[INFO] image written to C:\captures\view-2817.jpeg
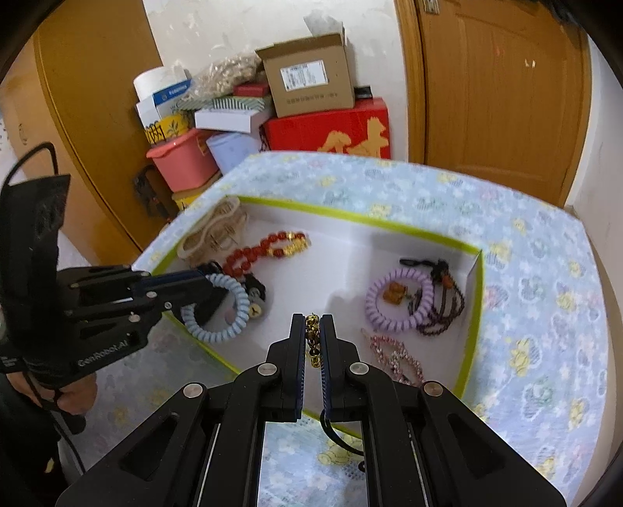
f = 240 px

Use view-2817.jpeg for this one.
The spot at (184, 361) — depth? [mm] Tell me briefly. Maybe 176 millimeters.
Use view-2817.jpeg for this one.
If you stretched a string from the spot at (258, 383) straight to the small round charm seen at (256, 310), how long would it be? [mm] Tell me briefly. Approximately 118 millimeters.
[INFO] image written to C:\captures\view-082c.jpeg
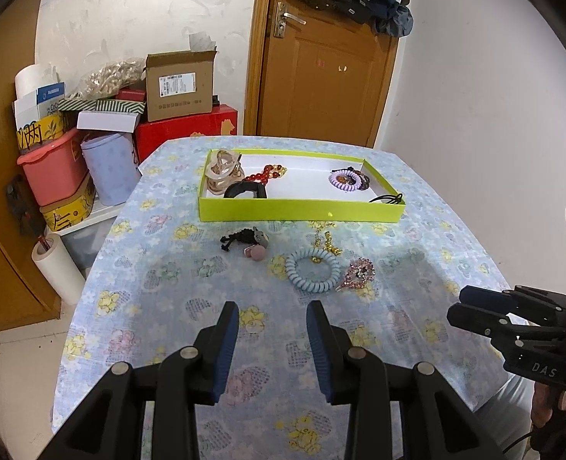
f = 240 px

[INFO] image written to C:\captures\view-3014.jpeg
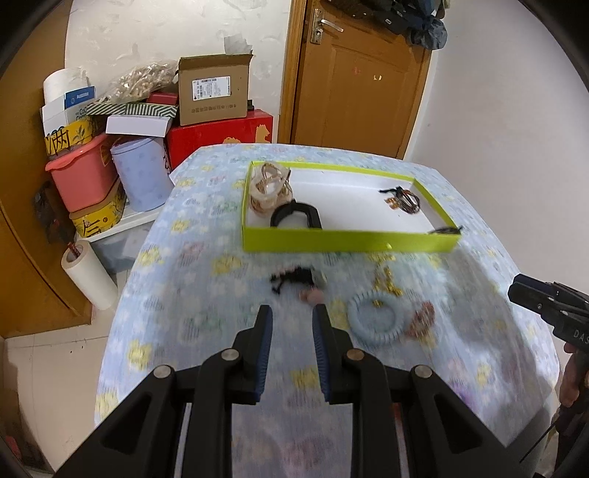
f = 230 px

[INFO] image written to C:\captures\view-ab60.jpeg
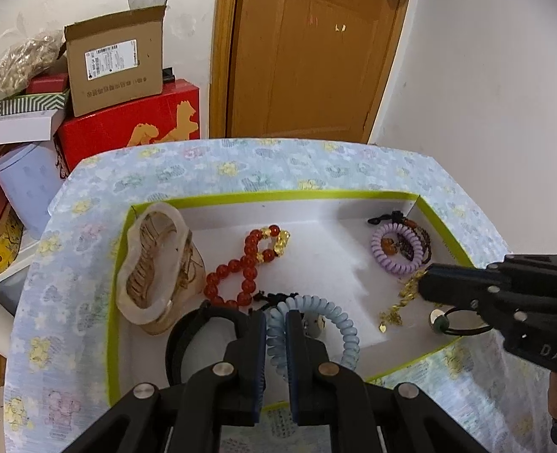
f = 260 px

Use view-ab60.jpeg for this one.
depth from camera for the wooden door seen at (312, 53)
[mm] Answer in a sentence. The wooden door seen at (312, 53) sits about 838 millimeters away.
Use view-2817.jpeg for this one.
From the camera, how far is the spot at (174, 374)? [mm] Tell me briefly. Looks like 168 millimeters.
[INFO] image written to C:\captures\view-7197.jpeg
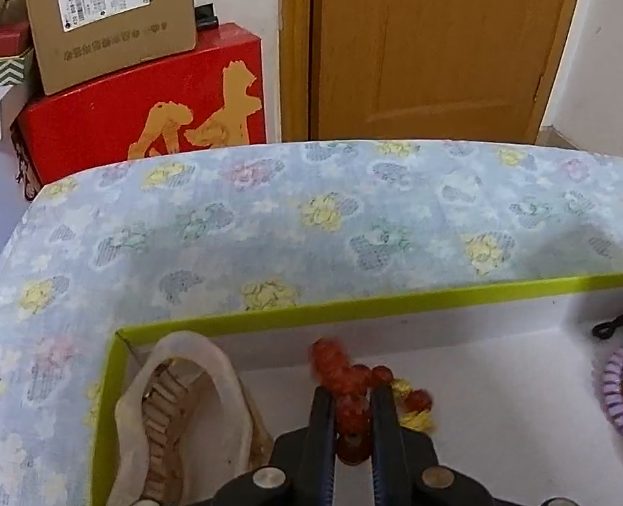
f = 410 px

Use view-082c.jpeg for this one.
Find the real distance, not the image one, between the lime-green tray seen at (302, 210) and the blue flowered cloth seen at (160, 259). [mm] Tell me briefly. Straight line: 170 millimeters.
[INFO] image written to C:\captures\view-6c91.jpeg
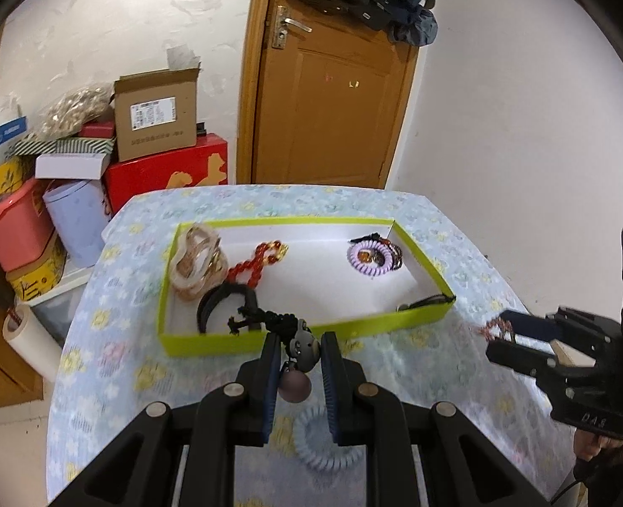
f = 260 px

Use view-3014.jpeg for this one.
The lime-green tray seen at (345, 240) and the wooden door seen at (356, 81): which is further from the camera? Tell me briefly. The wooden door.
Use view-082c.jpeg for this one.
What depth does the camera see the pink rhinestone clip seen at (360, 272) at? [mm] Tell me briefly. Maybe 236 millimeters.
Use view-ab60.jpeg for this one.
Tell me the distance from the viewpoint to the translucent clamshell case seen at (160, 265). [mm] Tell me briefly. Depth: 144 millimeters.
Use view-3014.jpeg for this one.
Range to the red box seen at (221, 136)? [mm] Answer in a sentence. That's 704 millimeters.
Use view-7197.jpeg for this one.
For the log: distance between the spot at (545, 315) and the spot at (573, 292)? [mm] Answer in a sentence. My estimate is 17 millimeters.
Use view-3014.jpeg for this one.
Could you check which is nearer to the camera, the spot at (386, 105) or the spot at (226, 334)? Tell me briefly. The spot at (226, 334), I think.
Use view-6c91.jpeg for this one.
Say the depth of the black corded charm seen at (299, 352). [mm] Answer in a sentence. I'd estimate 116 millimeters.
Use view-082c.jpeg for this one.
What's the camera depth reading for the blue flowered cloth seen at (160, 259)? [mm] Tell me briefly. 217 millimeters or so.
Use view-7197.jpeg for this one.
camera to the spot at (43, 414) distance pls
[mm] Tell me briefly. Maybe 140 millimeters.
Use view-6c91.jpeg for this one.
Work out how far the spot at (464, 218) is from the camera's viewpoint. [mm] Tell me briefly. Maybe 1180 millimeters.
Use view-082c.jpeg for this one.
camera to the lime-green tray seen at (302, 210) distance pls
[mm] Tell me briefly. Depth: 281 millimeters.
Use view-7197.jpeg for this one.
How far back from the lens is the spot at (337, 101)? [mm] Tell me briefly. About 864 millimeters from the camera.
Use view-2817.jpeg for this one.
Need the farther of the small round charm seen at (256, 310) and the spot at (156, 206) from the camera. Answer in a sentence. That's the spot at (156, 206).
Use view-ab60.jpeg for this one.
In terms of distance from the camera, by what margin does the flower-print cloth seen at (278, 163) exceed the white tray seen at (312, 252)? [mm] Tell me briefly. 97 millimeters farther.
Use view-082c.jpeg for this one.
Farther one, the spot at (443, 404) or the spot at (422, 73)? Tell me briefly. The spot at (422, 73), by depth.
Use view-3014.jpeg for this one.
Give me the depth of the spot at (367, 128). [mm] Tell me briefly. Somewhere near 1067 millimeters.
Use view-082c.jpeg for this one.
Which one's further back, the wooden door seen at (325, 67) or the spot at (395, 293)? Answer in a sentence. The wooden door seen at (325, 67) is the farther one.
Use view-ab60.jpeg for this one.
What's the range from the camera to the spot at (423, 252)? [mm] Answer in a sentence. Its depth is about 218 millimeters.
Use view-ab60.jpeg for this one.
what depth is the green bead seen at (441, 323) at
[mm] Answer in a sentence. That's 161 millimeters.
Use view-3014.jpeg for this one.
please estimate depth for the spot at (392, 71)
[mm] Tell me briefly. Depth: 834 millimeters.
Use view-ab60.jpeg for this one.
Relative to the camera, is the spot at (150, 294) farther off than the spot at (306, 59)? no
